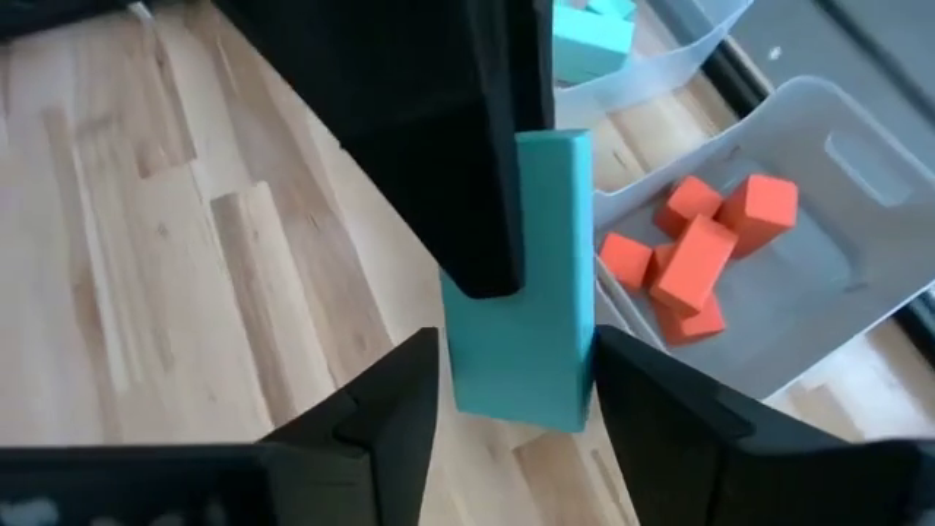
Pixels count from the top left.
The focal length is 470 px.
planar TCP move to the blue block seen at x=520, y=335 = Left by 0.1 cm, up by 0.8 cm
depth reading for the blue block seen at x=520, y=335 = 9.7 cm
